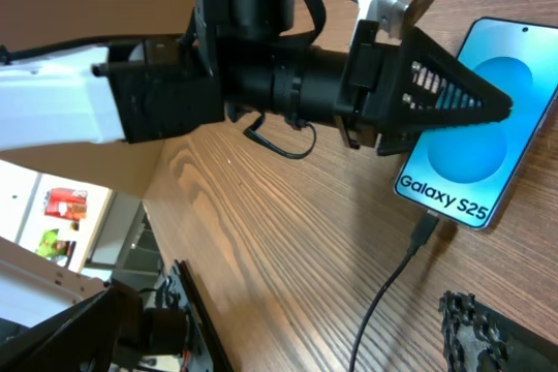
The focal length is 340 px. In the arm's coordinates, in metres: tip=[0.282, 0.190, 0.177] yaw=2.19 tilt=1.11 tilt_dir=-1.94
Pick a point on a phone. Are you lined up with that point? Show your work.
Phone: pixel (455, 177)
Spot straight below the gripper: (507, 323)
Error right in the image ≈ -0.008 m
Error up in the image ≈ 0.102 m
Image right, in the arm's axes = (cos(yaw), sin(yaw)) = (cos(2.19), sin(2.19)) = (-0.580, 0.814)
Image up, in the arm's axes = (-sin(yaw), cos(yaw)) = (-0.814, -0.580)
Move = error right × image right + error up × image up = -0.008 × (-0.580, 0.814) + 0.102 × (-0.814, -0.580) = (-0.078, -0.066) m
New position = tip + move = (0.282, 0.190) + (-0.078, -0.066) = (0.204, 0.124) m
Length of the move = √((-0.078)² + (-0.066)²) = 0.102 m
Lined up (within 0.02 m)? 0.102 ≥ 0.02, so no
